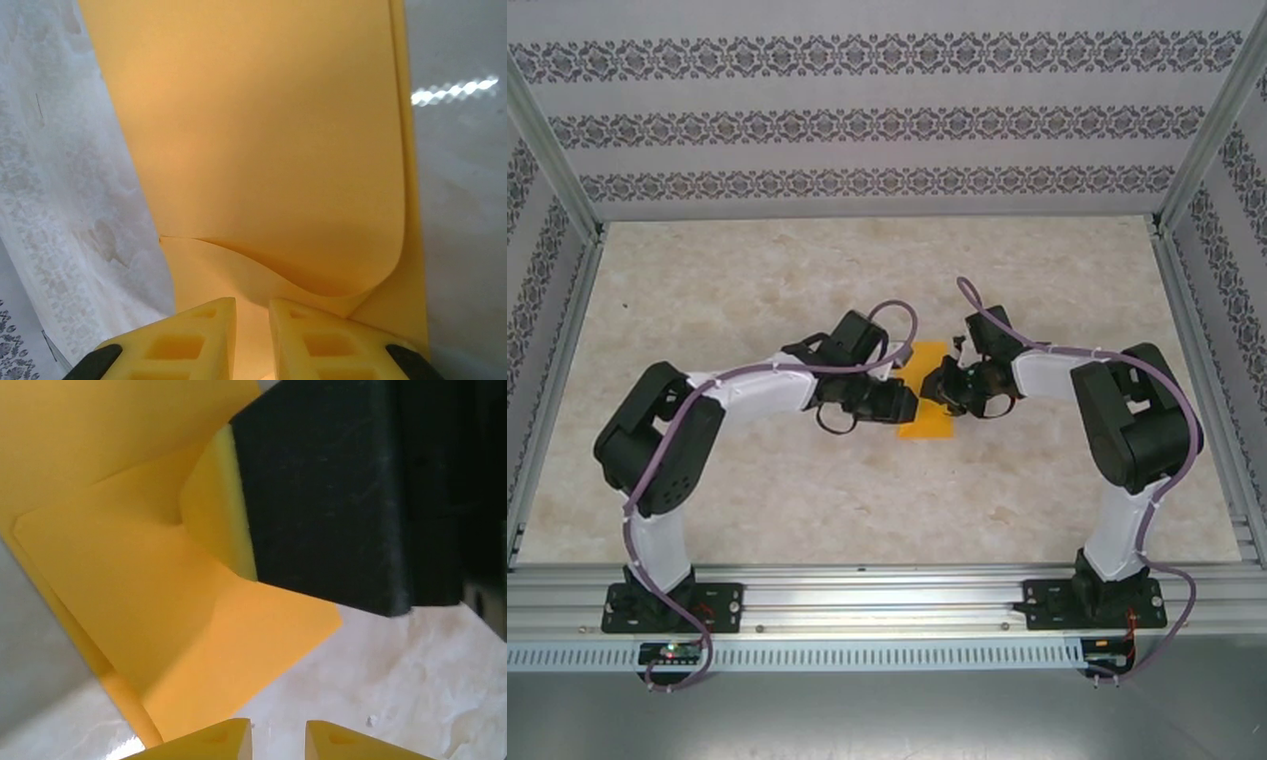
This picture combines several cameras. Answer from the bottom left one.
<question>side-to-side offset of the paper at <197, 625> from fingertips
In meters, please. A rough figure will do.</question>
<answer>left by 0.03 meters</answer>
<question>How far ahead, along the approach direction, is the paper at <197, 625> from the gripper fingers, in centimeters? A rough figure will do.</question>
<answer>4 centimeters</answer>
